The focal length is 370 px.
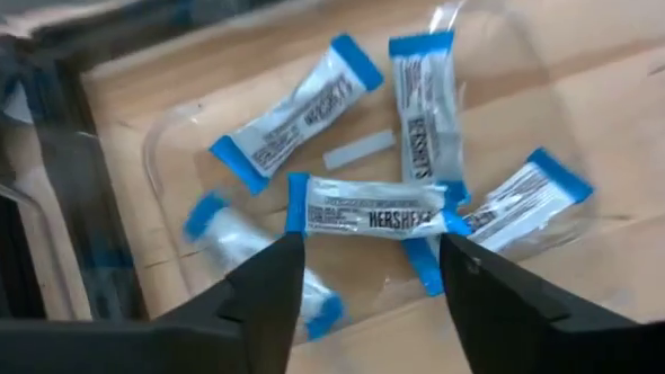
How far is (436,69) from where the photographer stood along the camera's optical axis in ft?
0.614

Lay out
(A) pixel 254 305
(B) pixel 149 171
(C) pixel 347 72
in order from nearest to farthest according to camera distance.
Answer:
(A) pixel 254 305
(C) pixel 347 72
(B) pixel 149 171

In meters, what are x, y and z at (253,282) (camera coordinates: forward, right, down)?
(0.072, -0.016, 0.019)

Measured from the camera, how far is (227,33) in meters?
0.213

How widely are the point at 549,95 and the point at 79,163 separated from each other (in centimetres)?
26.4

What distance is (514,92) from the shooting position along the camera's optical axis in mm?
200

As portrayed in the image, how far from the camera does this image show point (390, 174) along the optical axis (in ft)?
0.655

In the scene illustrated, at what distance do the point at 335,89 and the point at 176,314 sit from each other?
14.3cm

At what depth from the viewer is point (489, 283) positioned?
76mm

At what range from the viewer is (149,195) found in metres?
0.209

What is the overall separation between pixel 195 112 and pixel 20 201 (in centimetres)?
10.2

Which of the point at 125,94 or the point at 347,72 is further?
the point at 125,94

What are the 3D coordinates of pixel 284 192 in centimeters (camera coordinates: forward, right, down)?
(20.4, -2.6, 0.3)

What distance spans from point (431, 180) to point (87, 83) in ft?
0.672

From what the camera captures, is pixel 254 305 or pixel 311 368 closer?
pixel 254 305

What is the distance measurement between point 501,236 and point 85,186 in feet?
0.728

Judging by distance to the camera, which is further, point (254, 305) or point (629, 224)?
point (629, 224)

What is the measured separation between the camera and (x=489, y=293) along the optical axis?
0.076m

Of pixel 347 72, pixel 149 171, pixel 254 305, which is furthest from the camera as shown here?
pixel 149 171

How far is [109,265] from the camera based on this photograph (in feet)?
0.657

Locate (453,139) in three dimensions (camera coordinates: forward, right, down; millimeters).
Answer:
(184, 62, -24)

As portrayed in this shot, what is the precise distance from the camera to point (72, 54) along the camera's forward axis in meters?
0.211

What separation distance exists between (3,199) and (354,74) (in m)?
0.197
